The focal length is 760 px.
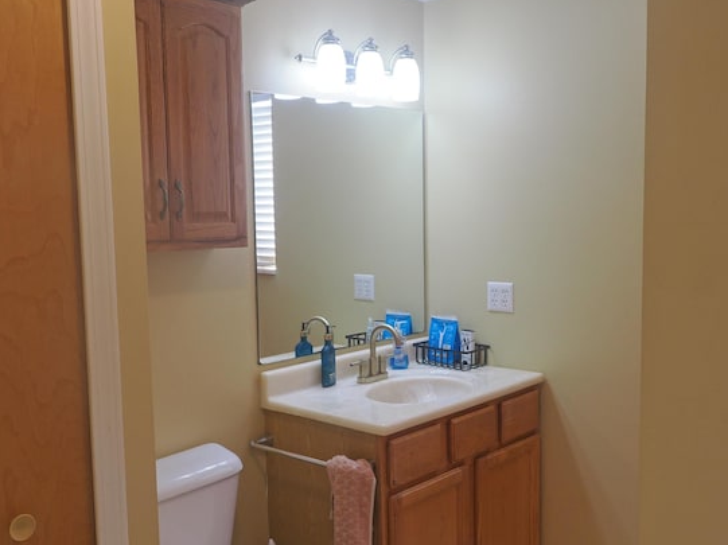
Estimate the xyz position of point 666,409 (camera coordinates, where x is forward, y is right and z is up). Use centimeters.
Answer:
(100, 40, -18)

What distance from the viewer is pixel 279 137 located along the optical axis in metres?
2.76

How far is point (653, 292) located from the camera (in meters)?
1.01

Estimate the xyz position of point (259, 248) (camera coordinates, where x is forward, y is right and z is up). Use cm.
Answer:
(269, -37, 9)

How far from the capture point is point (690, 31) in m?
0.95

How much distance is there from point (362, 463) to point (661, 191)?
159 cm

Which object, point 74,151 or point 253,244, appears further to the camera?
point 253,244

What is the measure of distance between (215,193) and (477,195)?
126 cm

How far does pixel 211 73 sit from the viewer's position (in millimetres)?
2324

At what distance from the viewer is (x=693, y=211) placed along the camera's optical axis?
0.96 meters

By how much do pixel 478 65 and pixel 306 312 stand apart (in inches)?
49.3

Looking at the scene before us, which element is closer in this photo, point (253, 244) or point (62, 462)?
point (62, 462)

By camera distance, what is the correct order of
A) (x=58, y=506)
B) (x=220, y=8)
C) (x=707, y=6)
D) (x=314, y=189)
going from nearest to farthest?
(x=707, y=6)
(x=58, y=506)
(x=220, y=8)
(x=314, y=189)

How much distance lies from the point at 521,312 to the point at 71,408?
215 centimetres

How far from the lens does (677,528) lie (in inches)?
39.4

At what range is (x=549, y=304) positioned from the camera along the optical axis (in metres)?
3.02

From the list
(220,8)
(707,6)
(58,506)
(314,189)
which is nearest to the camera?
(707,6)

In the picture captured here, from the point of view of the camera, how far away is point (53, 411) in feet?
4.13

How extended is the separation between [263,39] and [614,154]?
1.34m

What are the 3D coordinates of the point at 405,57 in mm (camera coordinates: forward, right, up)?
(3113, 170, 877)

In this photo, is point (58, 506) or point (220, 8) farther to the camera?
point (220, 8)

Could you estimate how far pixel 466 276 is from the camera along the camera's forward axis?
3264mm

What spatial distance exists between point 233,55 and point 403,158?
1.08m
